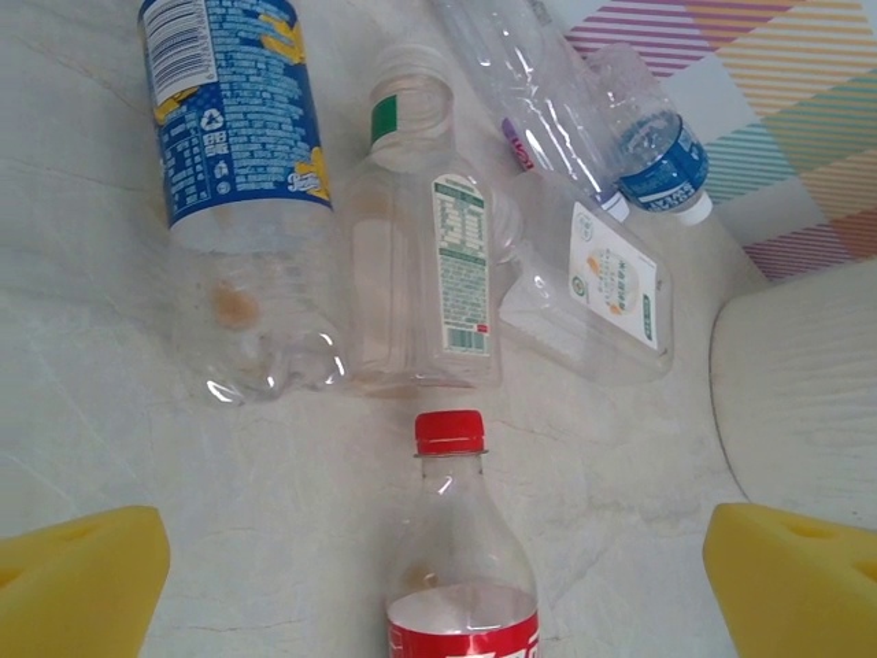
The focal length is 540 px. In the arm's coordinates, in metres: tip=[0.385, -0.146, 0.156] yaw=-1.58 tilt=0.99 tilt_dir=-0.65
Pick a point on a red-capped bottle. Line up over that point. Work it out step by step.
Red-capped bottle: at (461, 595)
Going straight down, the gripper lands at: (178, 511)
Gap right in the picture ≈ 0.089 m
Gap up in the picture ≈ -0.032 m
Picture right, in the arm's axes = (cos(yaw), sin(yaw)) = (cos(-1.58), sin(-1.58)) = (-0.009, -1.000)
Picture up, in the arm's axes = (-sin(yaw), cos(yaw)) = (1.000, -0.009)
Move = gap right × picture right + gap up × picture up = 0.089 × (-0.009, -1.000) + (-0.032) × (1.000, -0.009) = (-0.033, -0.089) m
New position = tip + move = (0.385, -0.146) + (-0.033, -0.089) = (0.352, -0.235) m
Distance to move = √((-0.033)² + (-0.089)²) = 0.095 m
Lined up to begin with (within 0.02 m)? 0.095 ≥ 0.02, so no
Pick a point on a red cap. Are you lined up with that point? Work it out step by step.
Red cap: at (446, 432)
Going straight down, the gripper lands at: (178, 511)
Gap right in the picture ≈ 0.090 m
Gap up in the picture ≈ 0.030 m
Picture right, in the arm's axes = (cos(yaw), sin(yaw)) = (cos(-1.58), sin(-1.58)) = (-0.009, -1.000)
Picture up, in the arm's axes = (-sin(yaw), cos(yaw)) = (1.000, -0.009)
Move = gap right × picture right + gap up × picture up = 0.090 × (-0.009, -1.000) + 0.030 × (1.000, -0.009) = (0.029, -0.090) m
New position = tip + move = (0.385, -0.146) + (0.029, -0.090) = (0.414, -0.236) m
Distance to move = √(0.029² + (-0.090)²) = 0.095 m
Lined up (within 0.02 m)? 0.095 ≥ 0.02, so no
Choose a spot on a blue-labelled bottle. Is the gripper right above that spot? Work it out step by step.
Blue-labelled bottle: at (256, 247)
Going straight down, the gripper lands at: (178, 511)
Gap right in the picture ≈ -0.004 m
Gap up in the picture ≈ 0.080 m
Picture right, in the arm's axes = (cos(yaw), sin(yaw)) = (cos(-1.58), sin(-1.58)) = (-0.009, -1.000)
Picture up, in the arm's axes = (-sin(yaw), cos(yaw)) = (1.000, -0.009)
Move = gap right × picture right + gap up × picture up = -0.004 × (-0.009, -1.000) + 0.080 × (1.000, -0.009) = (0.080, 0.003) m
New position = tip + move = (0.385, -0.146) + (0.080, 0.003) = (0.465, -0.143) m
Distance to move = √(0.080² + 0.003²) = 0.080 m
Lined up (within 0.02 m)? 0.080 ≥ 0.02, so no
